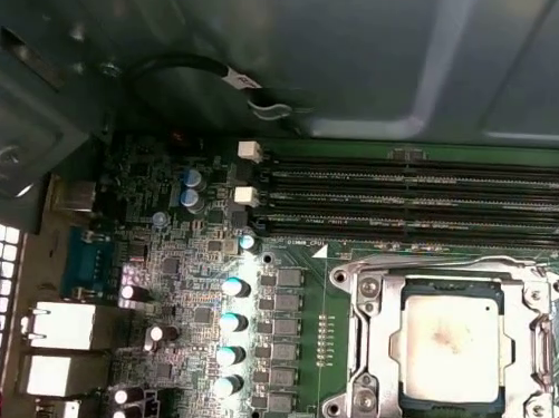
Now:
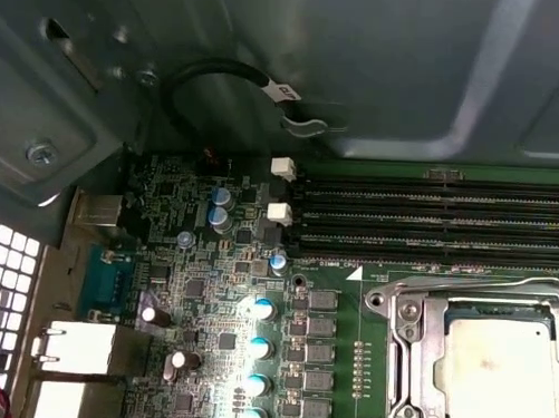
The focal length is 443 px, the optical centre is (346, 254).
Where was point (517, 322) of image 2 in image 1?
[469, 298]
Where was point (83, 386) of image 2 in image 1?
[69, 359]
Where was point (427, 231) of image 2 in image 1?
[389, 211]
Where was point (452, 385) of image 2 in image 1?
[406, 355]
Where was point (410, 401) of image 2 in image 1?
[367, 370]
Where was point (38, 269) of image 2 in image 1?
[20, 255]
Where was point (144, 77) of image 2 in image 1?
[106, 69]
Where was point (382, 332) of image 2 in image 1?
[344, 306]
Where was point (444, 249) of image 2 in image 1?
[404, 228]
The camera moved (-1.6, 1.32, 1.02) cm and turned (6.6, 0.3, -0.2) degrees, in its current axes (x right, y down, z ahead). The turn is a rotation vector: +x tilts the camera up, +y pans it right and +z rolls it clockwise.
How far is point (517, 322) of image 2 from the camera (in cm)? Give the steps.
In image 1: (469, 298)
Lens distortion: small
Without the rotation = (469, 298) rotated by (-6.6, -0.3, 0.2) degrees = (468, 351)
Disparity in x = 468 − 517 = -49 px
Pixels from centre = 468 − 346 = 122 px
Depth = (focal length × move right − pixels from centre × move ahead) / disparity = (443 × (-1.6) − 122 × 1.02) / (-49) = (-708.8 − 124.44) / (-49) = -833.24 / (-49) = 17.0 cm
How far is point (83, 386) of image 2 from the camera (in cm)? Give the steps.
In image 1: (69, 359)
Lens distortion: small
Without the rotation = (69, 359) rotated by (-6.6, -0.3, 0.2) degrees = (56, 414)
Disparity in y = 414 − 386 = 28 px
Pixels from centre = 414 − 254 = 160 px
Depth = (focal length × move down − pixels from centre × move ahead) / disparity = (443 × 1.32 − 160 × 1.02) / 28 = (584.76 − 163.2) / 28 = 421.56 / 28 = 15.1 cm
